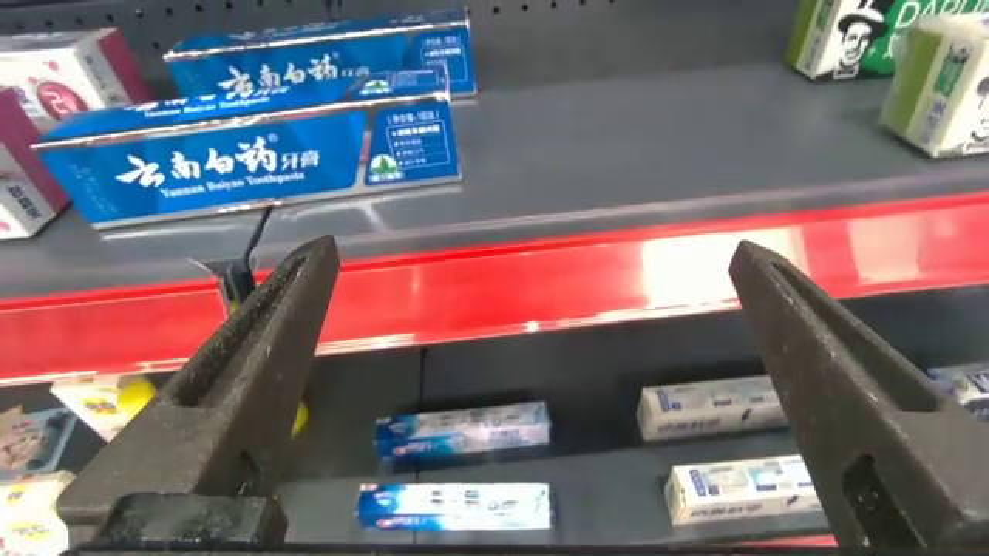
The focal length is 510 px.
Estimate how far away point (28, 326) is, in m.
0.22
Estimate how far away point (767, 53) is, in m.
0.35
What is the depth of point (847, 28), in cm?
28.7
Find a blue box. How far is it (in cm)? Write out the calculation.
Position in the image: (214, 153)
Edges: (55, 174), (450, 123)
Apparent span = √((450 − 55)² + (174 − 123)²) = 398 px
Actual span ≈ 18.0 cm
Depth = focal length × actual span ÷ apparent span = 510 × 18.0 ÷ 398 = 23.1 cm
